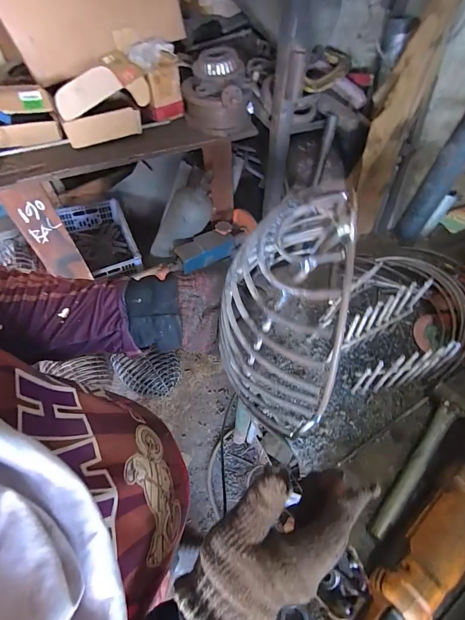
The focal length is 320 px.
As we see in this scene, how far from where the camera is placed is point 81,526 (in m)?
0.201

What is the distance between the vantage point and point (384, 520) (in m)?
0.360

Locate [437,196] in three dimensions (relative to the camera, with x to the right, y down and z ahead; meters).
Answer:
(0.354, -0.191, 0.559)

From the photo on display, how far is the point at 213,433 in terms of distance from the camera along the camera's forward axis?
128.5 cm

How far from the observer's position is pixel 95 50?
1.265 meters

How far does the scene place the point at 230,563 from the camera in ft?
0.733

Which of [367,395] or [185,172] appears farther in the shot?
[185,172]

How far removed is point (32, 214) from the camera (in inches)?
41.79

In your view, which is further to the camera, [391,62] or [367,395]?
[391,62]

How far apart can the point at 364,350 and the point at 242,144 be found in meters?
1.275

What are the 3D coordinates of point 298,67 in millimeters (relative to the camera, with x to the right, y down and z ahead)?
(187, -660, 954)

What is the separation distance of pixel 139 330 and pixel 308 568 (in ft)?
0.838

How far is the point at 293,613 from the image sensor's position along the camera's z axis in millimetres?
918

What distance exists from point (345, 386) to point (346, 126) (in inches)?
37.89

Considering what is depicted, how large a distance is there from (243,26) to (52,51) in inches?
31.38

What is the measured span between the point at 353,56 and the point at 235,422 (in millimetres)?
1464

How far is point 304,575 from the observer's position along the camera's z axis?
22.1 centimetres

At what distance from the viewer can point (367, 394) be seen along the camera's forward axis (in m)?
0.475

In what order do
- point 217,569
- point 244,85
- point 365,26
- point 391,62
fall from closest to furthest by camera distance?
point 217,569 < point 391,62 < point 244,85 < point 365,26

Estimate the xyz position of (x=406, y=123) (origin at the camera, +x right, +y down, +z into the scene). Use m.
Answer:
(0.504, -0.529, 0.962)

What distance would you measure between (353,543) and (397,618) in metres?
0.087

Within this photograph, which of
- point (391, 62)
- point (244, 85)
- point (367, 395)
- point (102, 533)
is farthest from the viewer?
point (244, 85)
